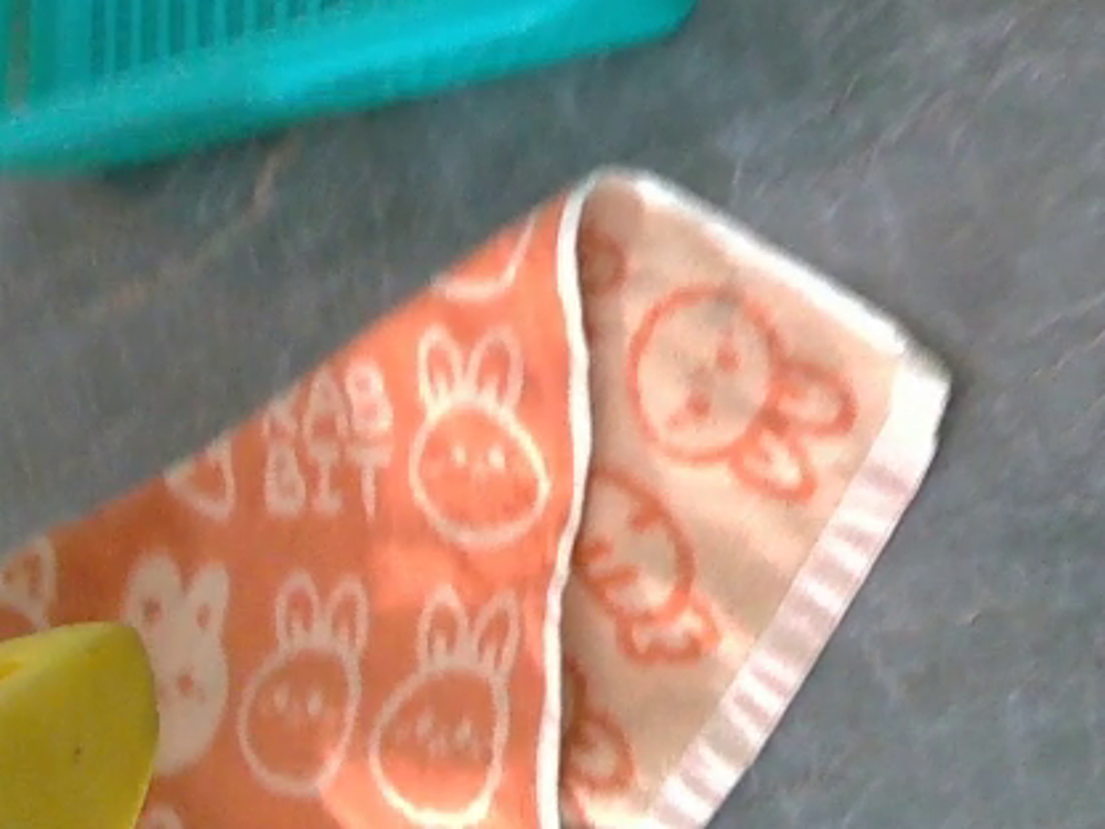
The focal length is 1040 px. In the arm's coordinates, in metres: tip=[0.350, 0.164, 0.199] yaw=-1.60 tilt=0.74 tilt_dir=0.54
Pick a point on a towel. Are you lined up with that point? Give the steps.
Towel: at (484, 607)
Going straight down, the gripper lands at: (1000, 524)
Offset right in the image: about -0.148 m
Offset up in the image: about -0.028 m
Image right, in the arm's axes = (cos(yaw), sin(yaw)) = (cos(-1.60), sin(-1.60)) = (-0.029, -1.000)
Image up, in the arm's axes = (-sin(yaw), cos(yaw)) = (1.000, -0.029)
Move = offset right * image right + offset up * image up = -0.148 * (-0.029, -1.000) + (-0.028) * (1.000, -0.029) = (-0.024, 0.149) m
Target = tip + move = (0.350, 0.164) + (-0.024, 0.149) = (0.326, 0.313) m
Distance to move = sqrt((-0.024)^2 + 0.149^2) = 0.151 m
Lined up (within 0.02 m)? 0.151 >= 0.02, so no
